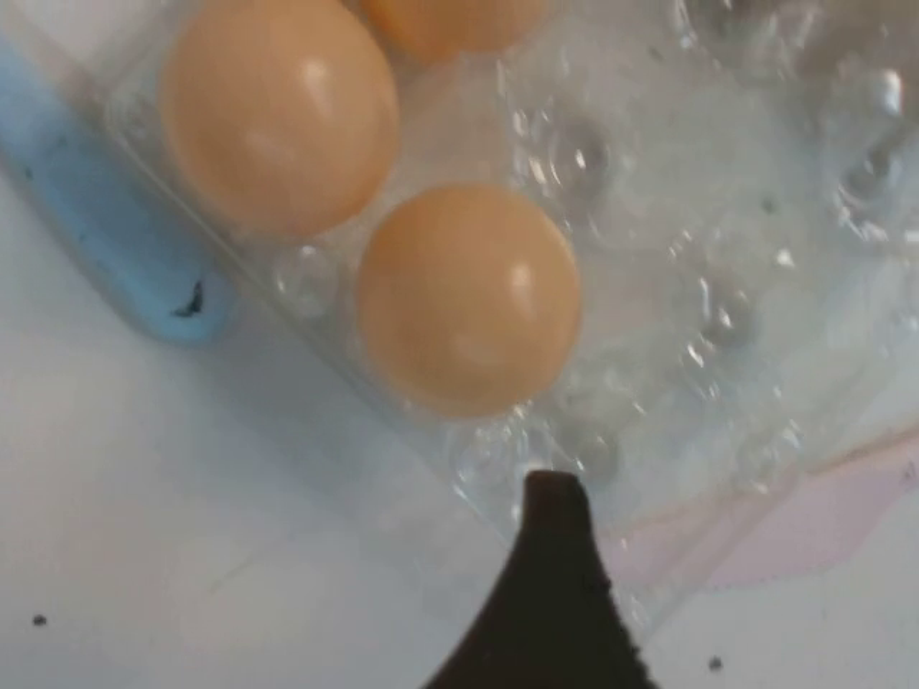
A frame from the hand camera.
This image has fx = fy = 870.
Q: Teleop here, how wide is the egg so I can set the jaws?
(A) 0.095 m (B) 0.045 m
A: (B) 0.045 m
Q: Depth of the egg from the viewer?
(A) 0.077 m (B) 0.161 m
A: (B) 0.161 m
